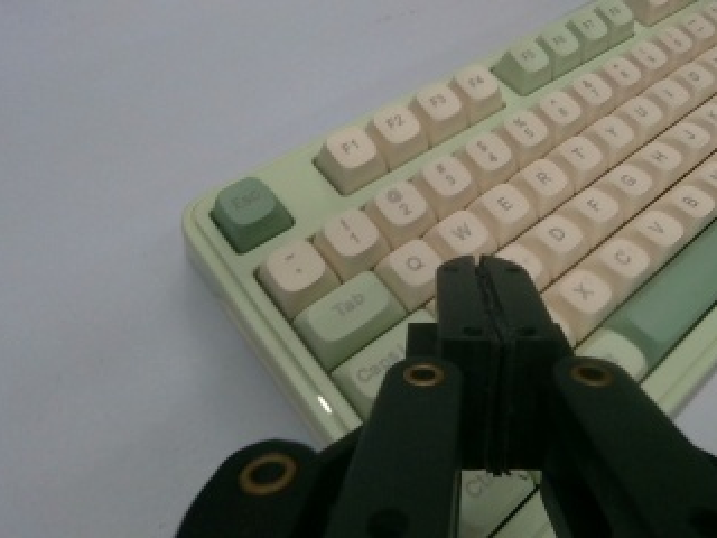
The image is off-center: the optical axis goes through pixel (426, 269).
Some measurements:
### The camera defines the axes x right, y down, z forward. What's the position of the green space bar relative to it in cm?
(7.0, 1.1, 14.2)

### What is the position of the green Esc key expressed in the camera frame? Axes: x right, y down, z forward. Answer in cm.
(-5.2, -1.6, 14.3)

